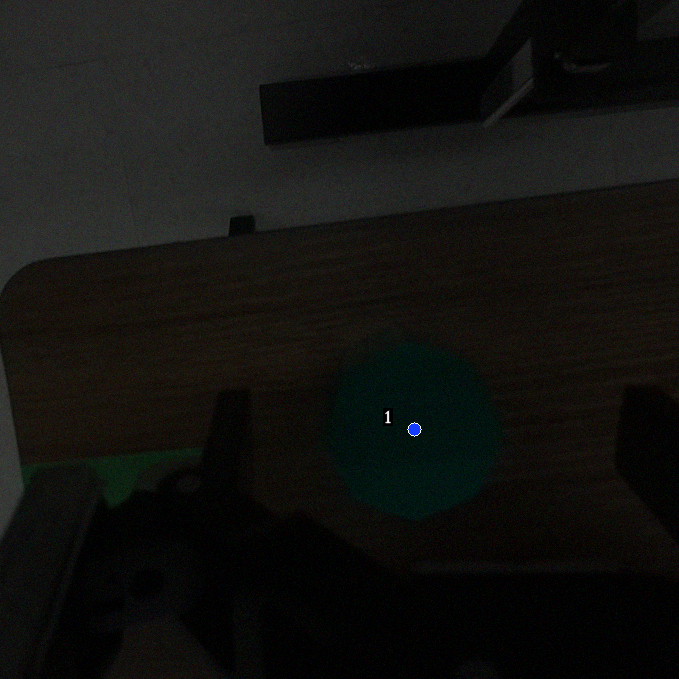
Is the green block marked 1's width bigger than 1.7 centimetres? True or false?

true

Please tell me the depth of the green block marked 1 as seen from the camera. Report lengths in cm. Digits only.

15

